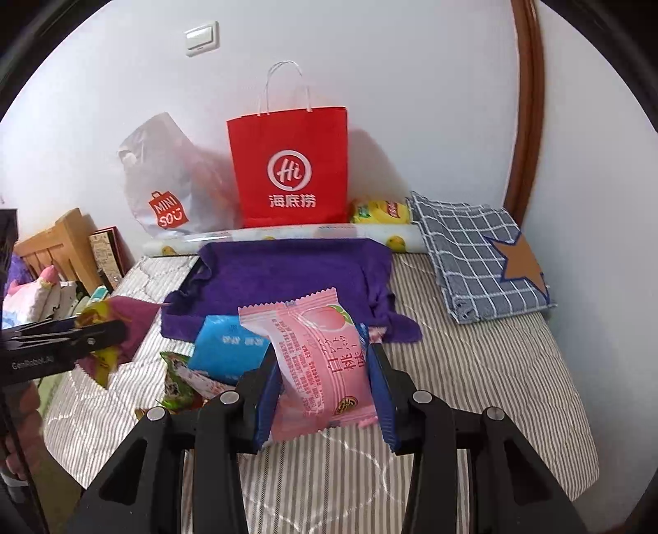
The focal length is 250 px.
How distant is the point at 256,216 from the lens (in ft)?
1.712

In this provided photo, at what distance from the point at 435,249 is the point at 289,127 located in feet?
1.108

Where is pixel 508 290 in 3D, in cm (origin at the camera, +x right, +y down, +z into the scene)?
(32.5, 0.8, 36.1)

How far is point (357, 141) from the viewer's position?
0.513m

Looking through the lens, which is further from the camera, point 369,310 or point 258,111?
point 258,111

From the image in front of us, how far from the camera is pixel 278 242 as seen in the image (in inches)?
18.78

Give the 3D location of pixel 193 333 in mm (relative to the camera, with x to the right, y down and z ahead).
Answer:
(-191, 69, 326)

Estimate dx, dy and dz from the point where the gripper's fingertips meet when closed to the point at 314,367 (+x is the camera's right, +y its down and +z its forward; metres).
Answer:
(-0.005, -0.003, -0.028)

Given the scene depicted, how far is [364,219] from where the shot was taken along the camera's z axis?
52.1 cm

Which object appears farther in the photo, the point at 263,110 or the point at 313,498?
the point at 263,110

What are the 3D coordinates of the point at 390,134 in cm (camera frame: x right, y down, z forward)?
(15.0, -34.9, 49.5)

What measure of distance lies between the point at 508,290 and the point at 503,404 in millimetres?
210

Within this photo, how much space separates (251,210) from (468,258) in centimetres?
45.0

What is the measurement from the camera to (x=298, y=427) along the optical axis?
0.320 feet

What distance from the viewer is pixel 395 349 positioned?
1.075 ft

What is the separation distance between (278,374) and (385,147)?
0.575 meters

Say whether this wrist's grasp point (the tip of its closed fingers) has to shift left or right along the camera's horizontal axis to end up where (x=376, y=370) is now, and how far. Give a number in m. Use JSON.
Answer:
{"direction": "right", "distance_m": 0.019}

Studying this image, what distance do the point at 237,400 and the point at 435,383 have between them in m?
0.284

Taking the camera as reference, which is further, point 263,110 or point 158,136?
point 263,110

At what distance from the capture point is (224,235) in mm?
483

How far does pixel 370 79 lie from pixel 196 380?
0.626 meters

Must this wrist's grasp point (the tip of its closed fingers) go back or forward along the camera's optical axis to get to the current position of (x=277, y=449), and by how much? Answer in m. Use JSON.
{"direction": "forward", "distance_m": 0.099}

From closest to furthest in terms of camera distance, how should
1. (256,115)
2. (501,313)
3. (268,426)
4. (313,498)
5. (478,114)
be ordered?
1. (268,426)
2. (313,498)
3. (501,313)
4. (256,115)
5. (478,114)

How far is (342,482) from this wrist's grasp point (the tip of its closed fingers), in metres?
0.179

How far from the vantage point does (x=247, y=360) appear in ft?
0.827

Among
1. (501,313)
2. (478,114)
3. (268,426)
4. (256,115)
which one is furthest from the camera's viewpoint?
(478,114)

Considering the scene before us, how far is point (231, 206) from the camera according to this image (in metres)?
0.535
